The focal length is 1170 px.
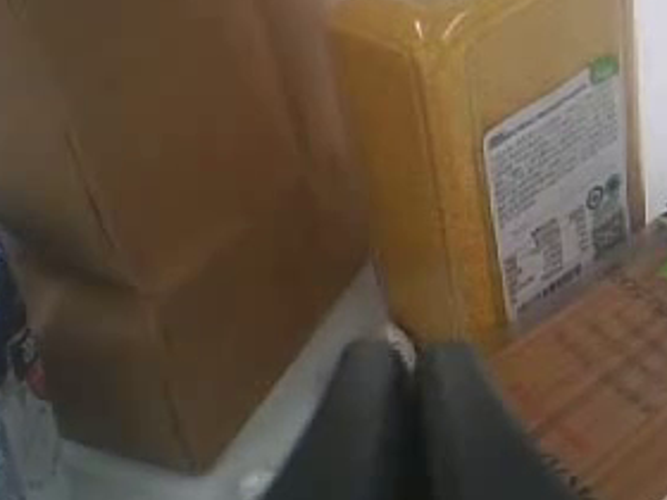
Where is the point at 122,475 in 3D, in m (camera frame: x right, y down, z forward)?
(-0.068, 0.072, 0.399)

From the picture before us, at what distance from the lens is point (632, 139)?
37.3 centimetres

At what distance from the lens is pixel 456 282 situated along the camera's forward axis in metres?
0.36

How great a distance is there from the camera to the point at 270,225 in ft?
1.19

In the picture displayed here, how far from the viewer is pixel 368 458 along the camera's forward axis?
3.72 inches

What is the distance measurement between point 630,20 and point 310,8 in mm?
97

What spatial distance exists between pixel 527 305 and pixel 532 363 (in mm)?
33

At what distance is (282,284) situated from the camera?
14.97 inches

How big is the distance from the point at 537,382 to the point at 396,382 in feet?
0.78

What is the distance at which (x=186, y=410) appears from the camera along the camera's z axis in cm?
37.7

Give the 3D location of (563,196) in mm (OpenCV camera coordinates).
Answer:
(71, -16, 362)

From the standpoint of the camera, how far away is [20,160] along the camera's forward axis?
0.33 metres

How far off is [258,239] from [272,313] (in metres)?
0.03

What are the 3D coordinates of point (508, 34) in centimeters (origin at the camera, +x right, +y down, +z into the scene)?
(4.8, -5.9, 31.8)

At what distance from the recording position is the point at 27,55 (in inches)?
12.00

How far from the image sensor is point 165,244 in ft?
1.12

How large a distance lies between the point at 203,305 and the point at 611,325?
0.12 metres

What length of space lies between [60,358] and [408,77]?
0.15m
